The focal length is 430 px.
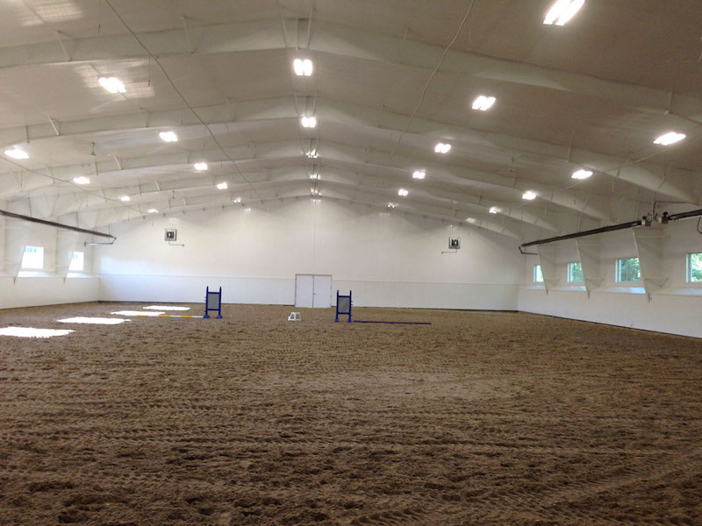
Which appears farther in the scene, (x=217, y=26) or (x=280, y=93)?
(x=280, y=93)

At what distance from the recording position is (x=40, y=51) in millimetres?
8734

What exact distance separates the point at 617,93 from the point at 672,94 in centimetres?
117

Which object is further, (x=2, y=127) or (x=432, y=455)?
(x=2, y=127)

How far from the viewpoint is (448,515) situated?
285 cm

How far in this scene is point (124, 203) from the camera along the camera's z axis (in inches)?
882

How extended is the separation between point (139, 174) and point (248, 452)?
1710 cm

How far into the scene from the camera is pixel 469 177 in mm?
16906

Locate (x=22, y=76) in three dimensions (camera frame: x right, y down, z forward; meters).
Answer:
(-7.32, -4.16, 9.62)

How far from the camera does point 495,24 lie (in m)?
8.09

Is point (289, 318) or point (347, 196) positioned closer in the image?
point (289, 318)

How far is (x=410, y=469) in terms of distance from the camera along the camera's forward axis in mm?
3539

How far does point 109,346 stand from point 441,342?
8048mm

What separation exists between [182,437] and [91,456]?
2.52 ft

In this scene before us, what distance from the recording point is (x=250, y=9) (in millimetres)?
8789

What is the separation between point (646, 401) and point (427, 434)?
3697mm

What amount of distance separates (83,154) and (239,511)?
16.0 meters

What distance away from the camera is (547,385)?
22.4ft

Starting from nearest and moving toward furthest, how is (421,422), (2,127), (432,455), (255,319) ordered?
(432,455)
(421,422)
(2,127)
(255,319)

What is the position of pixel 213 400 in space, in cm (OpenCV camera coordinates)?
(-173, 173, 543)

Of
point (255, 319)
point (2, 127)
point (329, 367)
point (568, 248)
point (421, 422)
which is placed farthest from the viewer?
point (568, 248)

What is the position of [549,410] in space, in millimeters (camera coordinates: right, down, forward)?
(2477, 1843, 5383)

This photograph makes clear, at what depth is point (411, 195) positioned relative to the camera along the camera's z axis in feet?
73.5
